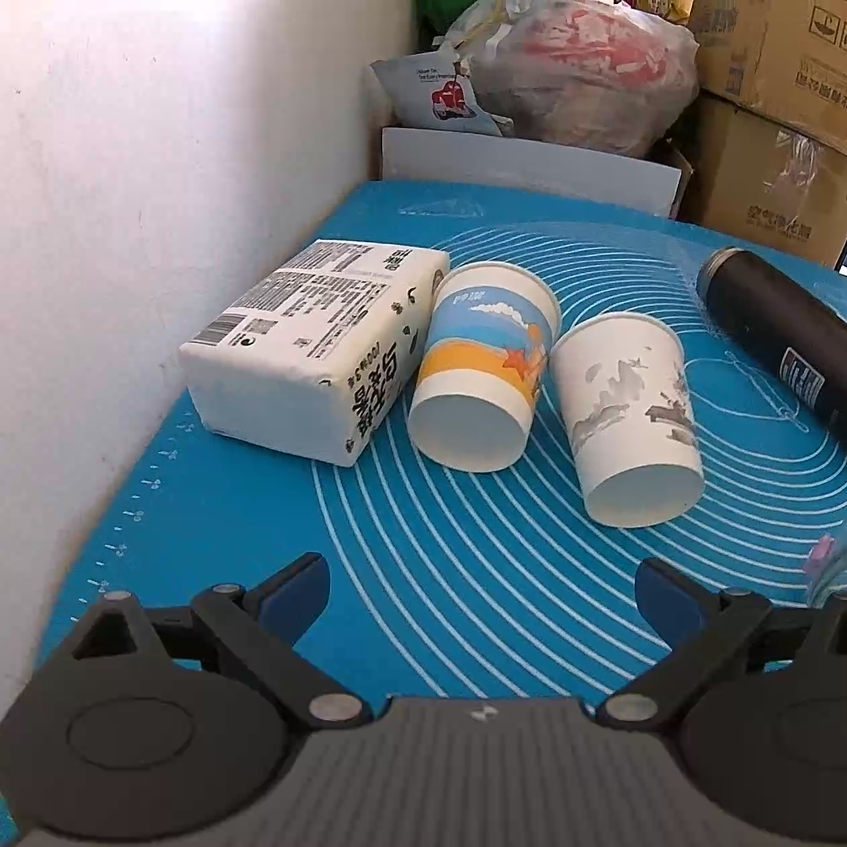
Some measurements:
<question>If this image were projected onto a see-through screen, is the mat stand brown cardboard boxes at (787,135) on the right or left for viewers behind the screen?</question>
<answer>Left</answer>
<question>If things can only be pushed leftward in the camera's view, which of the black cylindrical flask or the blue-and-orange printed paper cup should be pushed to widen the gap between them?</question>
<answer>The blue-and-orange printed paper cup</answer>
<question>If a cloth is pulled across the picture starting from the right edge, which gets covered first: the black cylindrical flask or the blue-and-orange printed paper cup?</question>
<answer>The black cylindrical flask</answer>
